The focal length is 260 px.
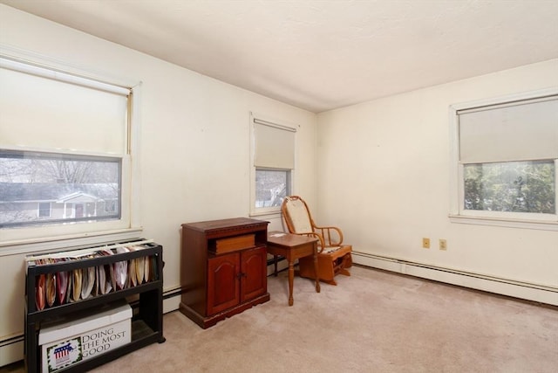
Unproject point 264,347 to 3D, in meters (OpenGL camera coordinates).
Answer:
(-0.10, -1.17, -1.90)

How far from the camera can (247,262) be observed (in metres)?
2.47

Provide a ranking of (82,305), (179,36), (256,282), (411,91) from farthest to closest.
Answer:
(411,91) > (256,282) > (179,36) > (82,305)

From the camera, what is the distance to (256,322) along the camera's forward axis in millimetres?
2229

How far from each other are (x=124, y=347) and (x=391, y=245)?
309 cm

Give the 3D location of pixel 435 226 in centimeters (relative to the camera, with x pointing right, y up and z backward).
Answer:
(188, -48, -313)

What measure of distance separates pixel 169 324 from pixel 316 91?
296 centimetres

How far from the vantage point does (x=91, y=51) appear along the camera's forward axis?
6.72 feet

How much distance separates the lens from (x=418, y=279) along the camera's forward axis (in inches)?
126

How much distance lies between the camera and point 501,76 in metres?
2.71

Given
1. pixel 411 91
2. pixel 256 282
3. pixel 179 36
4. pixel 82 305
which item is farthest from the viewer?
pixel 411 91

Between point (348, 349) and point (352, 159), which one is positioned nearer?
point (348, 349)

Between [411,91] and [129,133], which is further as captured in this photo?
[411,91]

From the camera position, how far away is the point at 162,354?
1.82 meters

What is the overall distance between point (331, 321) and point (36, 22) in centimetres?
318

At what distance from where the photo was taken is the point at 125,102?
2.25 metres

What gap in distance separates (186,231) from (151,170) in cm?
63

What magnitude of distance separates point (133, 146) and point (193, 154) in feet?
1.81

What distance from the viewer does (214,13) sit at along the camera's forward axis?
1.79m

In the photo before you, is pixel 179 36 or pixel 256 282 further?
pixel 256 282

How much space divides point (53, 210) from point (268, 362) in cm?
189

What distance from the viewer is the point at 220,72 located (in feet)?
8.93

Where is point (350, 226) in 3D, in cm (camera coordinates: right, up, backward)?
(107, -60, -388)
